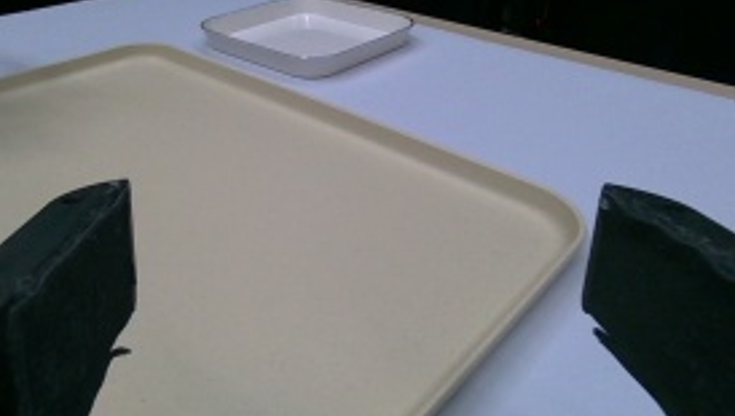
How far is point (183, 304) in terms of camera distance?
9.35 inches

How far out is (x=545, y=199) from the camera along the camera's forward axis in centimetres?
29.7

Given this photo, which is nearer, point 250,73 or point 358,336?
point 358,336

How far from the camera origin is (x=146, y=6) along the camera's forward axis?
1.993 feet

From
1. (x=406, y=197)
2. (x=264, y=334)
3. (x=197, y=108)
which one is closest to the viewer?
(x=264, y=334)

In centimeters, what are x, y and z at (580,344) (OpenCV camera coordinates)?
(8.1, 5.2, 23.9)

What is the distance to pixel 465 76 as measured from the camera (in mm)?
465

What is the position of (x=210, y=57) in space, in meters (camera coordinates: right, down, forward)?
(-0.133, -0.128, 0.477)

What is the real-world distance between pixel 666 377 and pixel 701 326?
11 mm

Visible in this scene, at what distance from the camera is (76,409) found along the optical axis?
0.238ft

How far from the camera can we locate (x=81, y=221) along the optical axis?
0.075 m

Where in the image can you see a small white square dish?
(312, 28)

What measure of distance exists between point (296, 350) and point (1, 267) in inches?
6.54

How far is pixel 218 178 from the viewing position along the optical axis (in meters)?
0.316

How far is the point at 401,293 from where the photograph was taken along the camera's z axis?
0.251 m

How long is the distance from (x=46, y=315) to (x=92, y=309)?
0.039 feet

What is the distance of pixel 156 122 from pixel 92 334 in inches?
12.52

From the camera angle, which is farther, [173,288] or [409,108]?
[409,108]
